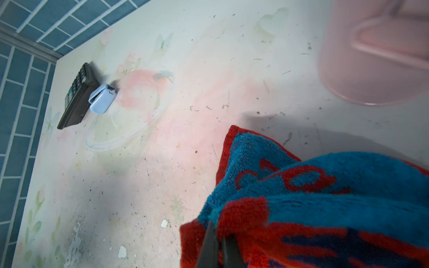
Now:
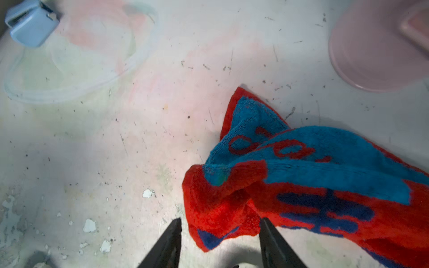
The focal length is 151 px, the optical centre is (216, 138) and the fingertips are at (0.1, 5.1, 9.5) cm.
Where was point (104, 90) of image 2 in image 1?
[138, 136]
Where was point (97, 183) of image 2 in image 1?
[130, 213]
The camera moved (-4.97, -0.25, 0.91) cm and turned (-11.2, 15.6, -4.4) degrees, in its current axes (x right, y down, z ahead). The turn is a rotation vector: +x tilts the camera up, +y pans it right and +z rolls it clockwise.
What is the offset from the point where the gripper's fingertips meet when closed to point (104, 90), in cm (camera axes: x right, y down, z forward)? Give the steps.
Match in image 1: (138, 136)
Lens distortion: small
Corrected for the turn = (138, 136) rotated by (11.2, -15.6, 4.4) degrees = (74, 93)
Shift in x = 74 − 104 = -30 px
Pixels from centre = 74 − 216 = -142 px
Depth = (focal length × move right − pixels from centre × move ahead) / shift = (151 × (-4.97) − (-142) × 0.91) / (-30) = (-750.47 − (-129.22)) / (-30) = -621.25 / (-30) = 20.7 cm
Right of the camera ≈ -15.5 cm
Down from the camera ≈ -6.3 cm
From the fingertips = (right, down, depth) − fingertips = (-15.5, -6.3, 20.7) − (0.1, 5.1, 9.5) = (-15.6, -11.4, 11.2) cm
Between the fingers? no
